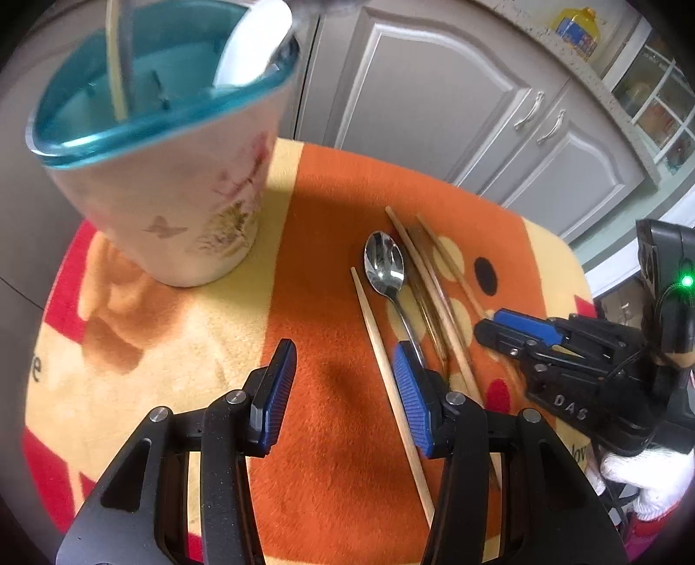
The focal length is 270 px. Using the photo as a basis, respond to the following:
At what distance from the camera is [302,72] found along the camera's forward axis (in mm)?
359

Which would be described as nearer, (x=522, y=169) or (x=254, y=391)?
(x=254, y=391)

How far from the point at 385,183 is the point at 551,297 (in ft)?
0.72

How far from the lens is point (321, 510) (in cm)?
10.9

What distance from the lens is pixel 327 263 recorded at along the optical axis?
0.580 feet

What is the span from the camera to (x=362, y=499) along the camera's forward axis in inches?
4.61

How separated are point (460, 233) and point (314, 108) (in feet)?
1.28

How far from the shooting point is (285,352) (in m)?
0.11

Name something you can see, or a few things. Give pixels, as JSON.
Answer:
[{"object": "white spoon", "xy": [252, 43]}]

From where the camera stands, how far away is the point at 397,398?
14.6 cm

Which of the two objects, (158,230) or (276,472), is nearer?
(158,230)

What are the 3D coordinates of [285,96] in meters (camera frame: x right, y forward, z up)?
(-0.022, 0.081, 0.071)

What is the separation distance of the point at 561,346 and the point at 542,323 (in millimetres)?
23

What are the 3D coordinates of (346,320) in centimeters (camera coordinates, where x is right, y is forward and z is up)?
(0.2, 16.3, -2.2)

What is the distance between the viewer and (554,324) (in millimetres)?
147

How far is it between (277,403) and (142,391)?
0.10 meters

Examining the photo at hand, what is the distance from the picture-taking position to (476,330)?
6.84 inches

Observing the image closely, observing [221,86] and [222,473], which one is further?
[221,86]
